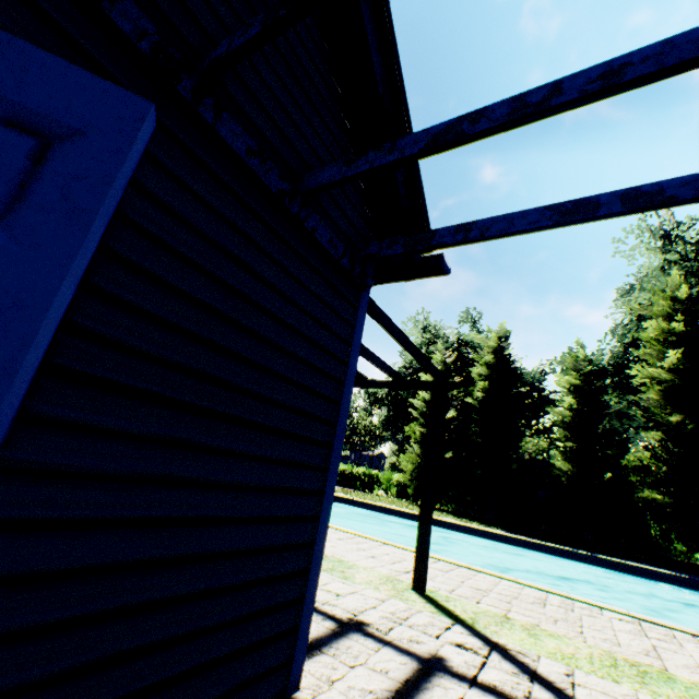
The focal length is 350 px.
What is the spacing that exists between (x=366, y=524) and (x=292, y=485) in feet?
59.6

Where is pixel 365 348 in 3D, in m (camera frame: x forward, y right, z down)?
(5.34, 0.24, -0.01)

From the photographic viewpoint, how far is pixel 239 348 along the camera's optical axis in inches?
76.5

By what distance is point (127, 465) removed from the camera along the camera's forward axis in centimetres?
144

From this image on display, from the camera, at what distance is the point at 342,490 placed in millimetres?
24234

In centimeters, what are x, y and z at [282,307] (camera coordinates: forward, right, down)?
(224, -43, -27)

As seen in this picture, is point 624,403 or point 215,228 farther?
point 624,403

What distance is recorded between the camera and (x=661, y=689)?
324cm

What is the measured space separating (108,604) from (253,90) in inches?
105

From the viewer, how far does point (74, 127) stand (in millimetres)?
854

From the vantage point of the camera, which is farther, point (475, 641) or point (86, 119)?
point (475, 641)

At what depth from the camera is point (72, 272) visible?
0.79 m

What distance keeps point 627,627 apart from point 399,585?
10.8 feet

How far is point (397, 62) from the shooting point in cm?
267

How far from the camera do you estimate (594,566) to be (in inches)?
526

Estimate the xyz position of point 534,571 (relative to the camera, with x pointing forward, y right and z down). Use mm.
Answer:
(14203, 7523, 9032)

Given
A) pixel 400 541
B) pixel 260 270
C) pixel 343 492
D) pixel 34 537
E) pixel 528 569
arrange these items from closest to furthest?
pixel 34 537, pixel 260 270, pixel 528 569, pixel 400 541, pixel 343 492

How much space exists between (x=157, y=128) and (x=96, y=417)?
1291mm

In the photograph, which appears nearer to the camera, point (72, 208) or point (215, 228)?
point (72, 208)

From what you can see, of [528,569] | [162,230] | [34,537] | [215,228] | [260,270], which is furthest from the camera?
[528,569]

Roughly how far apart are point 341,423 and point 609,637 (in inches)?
190

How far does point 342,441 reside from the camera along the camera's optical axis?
109 inches

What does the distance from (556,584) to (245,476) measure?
16940 mm
